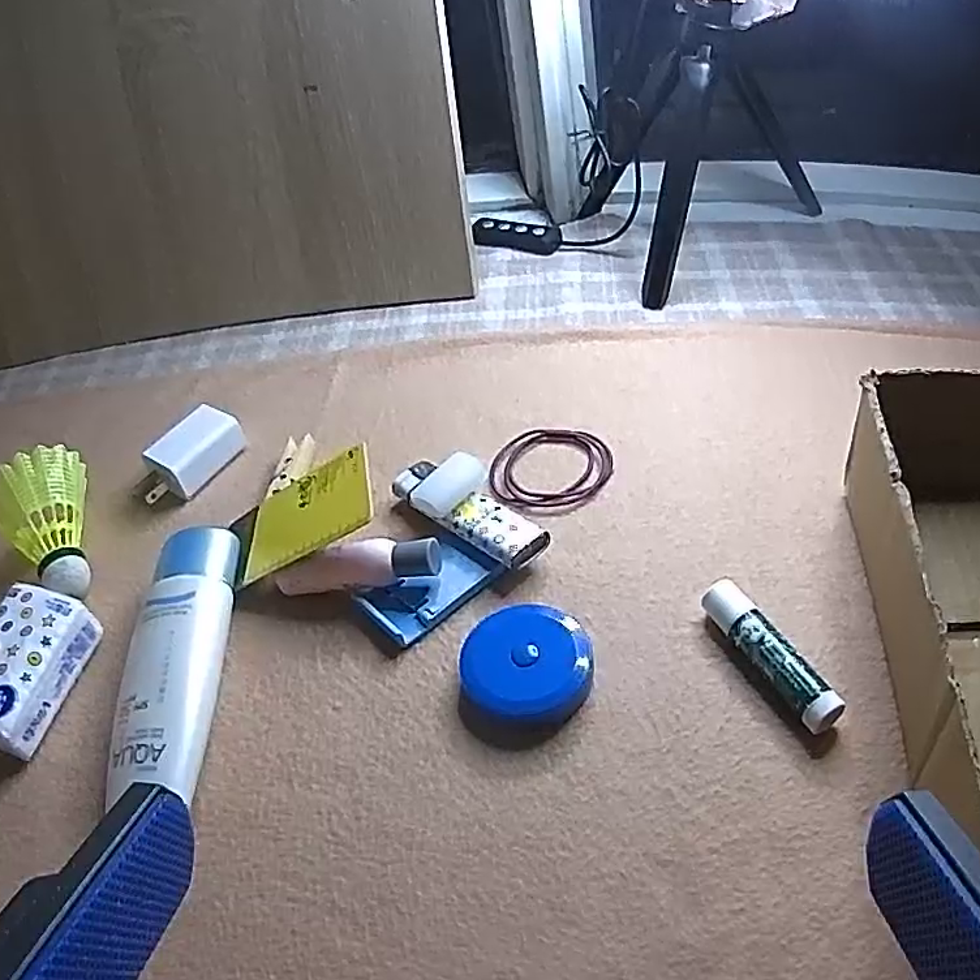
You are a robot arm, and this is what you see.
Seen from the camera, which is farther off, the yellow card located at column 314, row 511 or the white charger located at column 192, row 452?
white charger
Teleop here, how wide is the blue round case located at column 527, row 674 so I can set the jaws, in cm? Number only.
5.0
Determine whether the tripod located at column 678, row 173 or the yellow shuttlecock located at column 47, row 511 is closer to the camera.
yellow shuttlecock
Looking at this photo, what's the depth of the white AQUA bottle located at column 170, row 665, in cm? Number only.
29.4
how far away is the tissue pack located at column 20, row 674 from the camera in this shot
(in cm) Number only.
30.0
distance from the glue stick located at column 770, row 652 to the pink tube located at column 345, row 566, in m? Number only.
0.173
